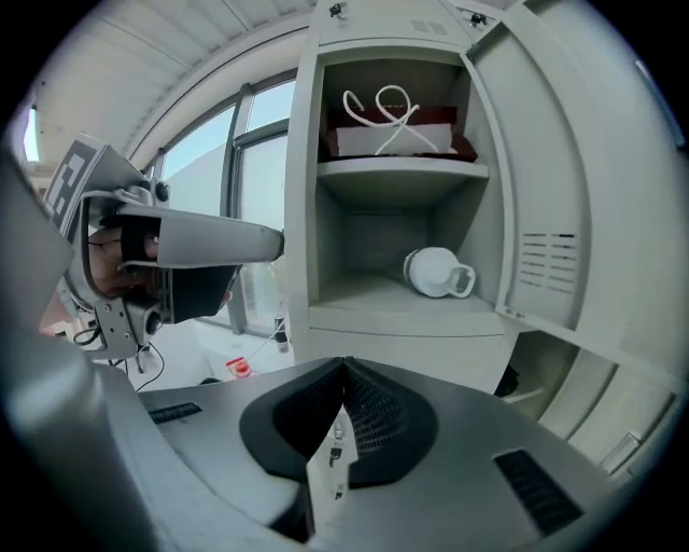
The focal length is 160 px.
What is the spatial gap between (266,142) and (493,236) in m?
1.340

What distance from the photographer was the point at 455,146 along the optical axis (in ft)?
0.641

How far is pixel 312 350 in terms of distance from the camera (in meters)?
0.212

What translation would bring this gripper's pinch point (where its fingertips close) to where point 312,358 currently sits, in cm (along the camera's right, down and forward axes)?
(-3.8, 6.4, 10.7)

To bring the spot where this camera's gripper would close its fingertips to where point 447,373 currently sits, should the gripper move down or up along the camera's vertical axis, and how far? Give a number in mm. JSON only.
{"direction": "down", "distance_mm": 83}

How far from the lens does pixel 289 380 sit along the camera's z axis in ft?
0.225

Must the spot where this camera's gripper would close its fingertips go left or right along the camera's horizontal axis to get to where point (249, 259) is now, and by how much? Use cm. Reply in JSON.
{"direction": "left", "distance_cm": 5.2}

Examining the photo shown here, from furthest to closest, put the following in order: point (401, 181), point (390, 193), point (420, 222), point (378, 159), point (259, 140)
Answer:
point (259, 140), point (420, 222), point (390, 193), point (401, 181), point (378, 159)

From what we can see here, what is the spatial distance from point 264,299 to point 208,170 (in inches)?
49.01

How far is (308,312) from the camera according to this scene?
203mm

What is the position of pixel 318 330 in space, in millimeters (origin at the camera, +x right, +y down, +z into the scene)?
(-35, 72, 204)

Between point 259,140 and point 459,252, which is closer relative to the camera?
point 459,252

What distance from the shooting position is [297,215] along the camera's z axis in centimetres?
18.5

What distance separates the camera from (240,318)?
1142 millimetres

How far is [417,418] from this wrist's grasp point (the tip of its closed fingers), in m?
0.071

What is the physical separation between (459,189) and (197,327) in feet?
6.431

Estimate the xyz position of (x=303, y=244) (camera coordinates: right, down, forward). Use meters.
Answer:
(-0.050, -0.038, 0.190)

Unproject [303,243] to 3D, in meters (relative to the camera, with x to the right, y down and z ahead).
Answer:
(-0.050, -0.039, 0.190)

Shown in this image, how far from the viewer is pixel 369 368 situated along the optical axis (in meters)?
0.088

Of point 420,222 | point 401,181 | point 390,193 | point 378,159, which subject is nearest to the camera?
point 378,159

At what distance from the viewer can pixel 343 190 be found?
1.029 feet

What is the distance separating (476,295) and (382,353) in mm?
189

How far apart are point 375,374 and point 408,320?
0.386 ft

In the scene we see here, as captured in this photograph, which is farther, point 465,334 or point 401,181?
point 401,181

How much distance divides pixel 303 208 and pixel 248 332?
4.314 feet

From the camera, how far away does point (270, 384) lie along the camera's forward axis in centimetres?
6.2

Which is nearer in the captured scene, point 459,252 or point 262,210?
point 459,252
